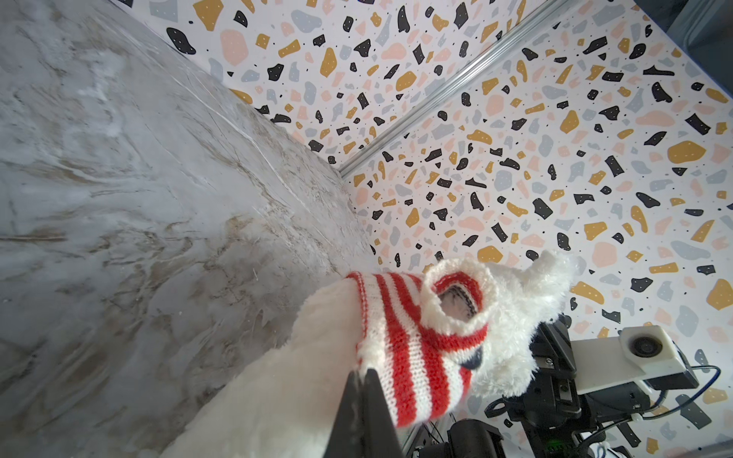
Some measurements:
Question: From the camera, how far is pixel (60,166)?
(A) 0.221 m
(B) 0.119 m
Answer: (A)

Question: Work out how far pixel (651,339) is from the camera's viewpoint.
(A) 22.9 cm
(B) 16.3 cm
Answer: (A)

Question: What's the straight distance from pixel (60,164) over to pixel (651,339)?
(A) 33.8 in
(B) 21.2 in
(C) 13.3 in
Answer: (B)

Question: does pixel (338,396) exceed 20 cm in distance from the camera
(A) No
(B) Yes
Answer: (A)

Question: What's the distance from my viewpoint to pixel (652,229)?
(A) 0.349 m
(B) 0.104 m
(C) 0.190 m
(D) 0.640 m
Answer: (D)

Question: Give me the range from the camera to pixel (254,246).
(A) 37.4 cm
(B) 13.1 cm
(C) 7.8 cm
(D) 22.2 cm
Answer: (A)

